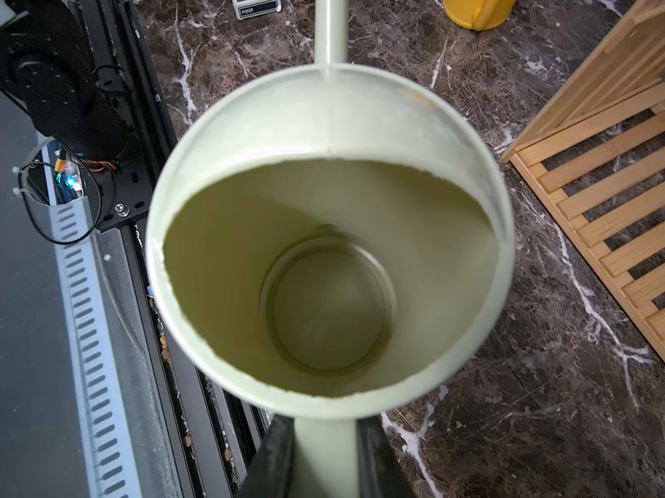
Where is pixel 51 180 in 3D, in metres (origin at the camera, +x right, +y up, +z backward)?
(-0.326, 0.074, -0.312)

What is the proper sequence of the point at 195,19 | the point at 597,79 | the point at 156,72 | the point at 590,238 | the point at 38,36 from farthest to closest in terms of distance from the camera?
the point at 195,19
the point at 156,72
the point at 590,238
the point at 597,79
the point at 38,36

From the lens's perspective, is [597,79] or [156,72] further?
[156,72]

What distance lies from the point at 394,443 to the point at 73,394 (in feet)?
0.98

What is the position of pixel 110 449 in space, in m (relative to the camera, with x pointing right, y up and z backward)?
(-0.198, -0.167, -0.237)

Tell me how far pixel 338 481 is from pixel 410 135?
85 millimetres

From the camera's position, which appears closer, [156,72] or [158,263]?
[158,263]

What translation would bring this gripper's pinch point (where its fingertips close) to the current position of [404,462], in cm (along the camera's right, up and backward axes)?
(6.6, -12.2, -15.0)

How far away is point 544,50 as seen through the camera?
39.3 centimetres

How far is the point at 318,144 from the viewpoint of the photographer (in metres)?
0.06

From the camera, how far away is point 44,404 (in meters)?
0.25

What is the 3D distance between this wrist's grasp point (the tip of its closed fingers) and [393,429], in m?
0.20

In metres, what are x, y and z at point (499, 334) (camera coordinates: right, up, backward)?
(0.163, -0.078, -0.278)

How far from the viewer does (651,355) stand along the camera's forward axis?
27.4 centimetres

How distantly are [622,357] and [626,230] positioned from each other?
119 millimetres

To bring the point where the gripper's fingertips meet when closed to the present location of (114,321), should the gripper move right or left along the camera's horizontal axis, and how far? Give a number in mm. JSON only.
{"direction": "left", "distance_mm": 214}

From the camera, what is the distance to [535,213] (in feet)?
1.04

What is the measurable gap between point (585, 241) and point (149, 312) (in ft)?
1.46

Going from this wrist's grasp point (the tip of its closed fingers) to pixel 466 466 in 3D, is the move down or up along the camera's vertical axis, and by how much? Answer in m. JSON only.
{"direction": "down", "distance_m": 0.125}

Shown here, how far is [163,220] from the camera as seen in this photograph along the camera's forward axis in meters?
0.08

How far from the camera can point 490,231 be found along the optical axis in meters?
0.08

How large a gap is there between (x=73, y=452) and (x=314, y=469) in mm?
303

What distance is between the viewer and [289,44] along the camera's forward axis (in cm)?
39.5

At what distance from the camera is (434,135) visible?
0.253 ft

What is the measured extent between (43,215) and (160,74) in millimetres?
221

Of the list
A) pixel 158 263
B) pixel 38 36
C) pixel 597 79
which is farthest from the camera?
pixel 597 79

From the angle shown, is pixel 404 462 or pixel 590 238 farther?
pixel 590 238
